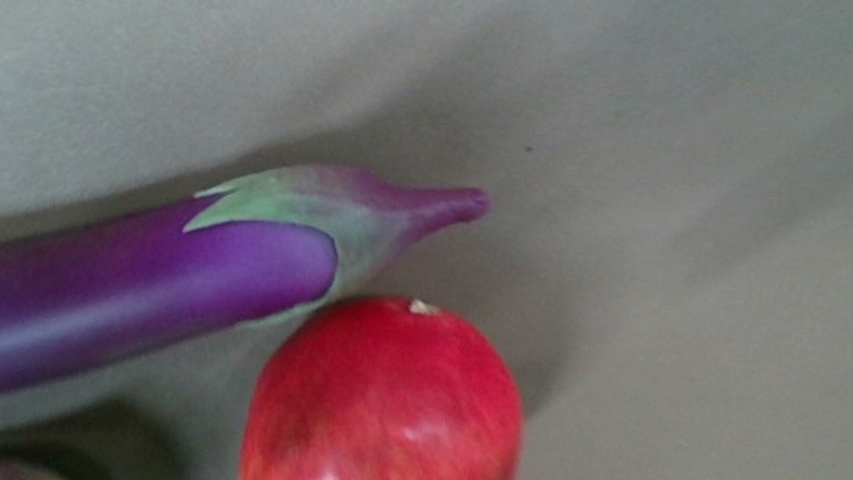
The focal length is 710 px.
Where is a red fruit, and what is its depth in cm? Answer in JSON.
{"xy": [383, 423], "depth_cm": 16.7}
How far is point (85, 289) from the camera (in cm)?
16.5
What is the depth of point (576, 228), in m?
0.210
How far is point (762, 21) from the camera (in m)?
0.188
